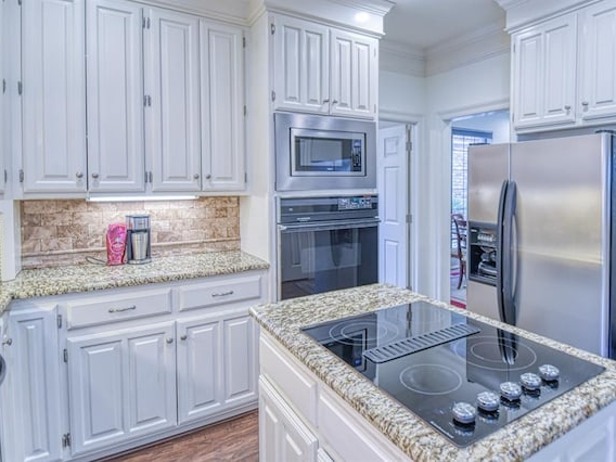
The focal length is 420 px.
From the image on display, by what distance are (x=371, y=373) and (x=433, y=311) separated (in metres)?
0.63

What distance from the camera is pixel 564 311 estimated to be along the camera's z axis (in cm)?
207

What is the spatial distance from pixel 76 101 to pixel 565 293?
2.79 meters

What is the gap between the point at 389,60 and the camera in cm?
385

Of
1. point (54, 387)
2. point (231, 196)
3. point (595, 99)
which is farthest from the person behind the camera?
point (231, 196)

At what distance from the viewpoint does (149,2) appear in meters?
2.49

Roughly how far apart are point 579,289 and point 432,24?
96.3 inches

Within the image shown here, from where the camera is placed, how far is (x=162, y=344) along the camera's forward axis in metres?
2.34

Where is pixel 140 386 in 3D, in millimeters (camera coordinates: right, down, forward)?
(-917, 852, 2284)

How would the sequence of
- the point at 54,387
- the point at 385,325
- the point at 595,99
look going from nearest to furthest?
the point at 385,325 < the point at 54,387 < the point at 595,99

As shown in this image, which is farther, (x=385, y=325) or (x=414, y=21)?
(x=414, y=21)

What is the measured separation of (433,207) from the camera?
4083 mm

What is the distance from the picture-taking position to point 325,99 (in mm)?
2814

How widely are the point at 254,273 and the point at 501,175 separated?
1.57 meters

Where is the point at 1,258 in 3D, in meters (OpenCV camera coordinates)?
(-1.62, 0.15, 2.21)

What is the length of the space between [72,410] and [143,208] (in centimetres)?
129

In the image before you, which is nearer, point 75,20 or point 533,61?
point 75,20

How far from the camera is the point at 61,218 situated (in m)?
2.62

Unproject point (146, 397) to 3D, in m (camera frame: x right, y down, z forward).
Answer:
(-0.89, 0.92, 2.31)

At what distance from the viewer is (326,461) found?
114cm

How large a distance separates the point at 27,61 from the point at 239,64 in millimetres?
1200

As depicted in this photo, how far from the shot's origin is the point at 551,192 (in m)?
2.09

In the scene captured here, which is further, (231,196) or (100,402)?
(231,196)
